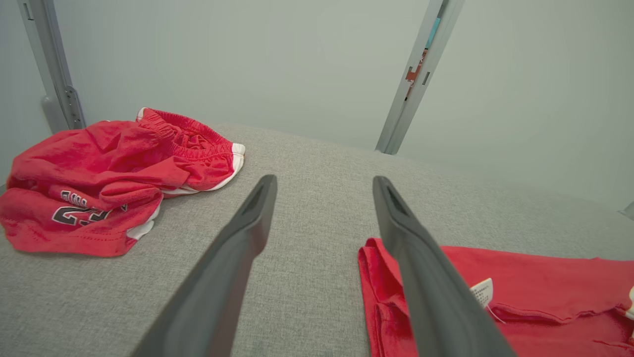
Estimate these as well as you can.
<question>Depth estimate for the spot at pixel (212,141), please.
[A] 0.74 m
[B] 0.34 m</question>
<answer>[B] 0.34 m</answer>
<question>If I drew a straight line from the spot at pixel (59,168) to the spot at pixel (167,142), how long would it be?
[A] 0.04 m
[B] 0.13 m
[C] 0.06 m
[D] 0.09 m</question>
<answer>[D] 0.09 m</answer>
<question>i need the depth for the spot at pixel (331,109)
[A] 0.72 m
[B] 1.60 m
[C] 0.48 m
[D] 1.08 m</question>
<answer>[A] 0.72 m</answer>
<question>the depth at the spot at pixel (59,168)?
[A] 0.20 m
[B] 0.39 m</question>
<answer>[A] 0.20 m</answer>
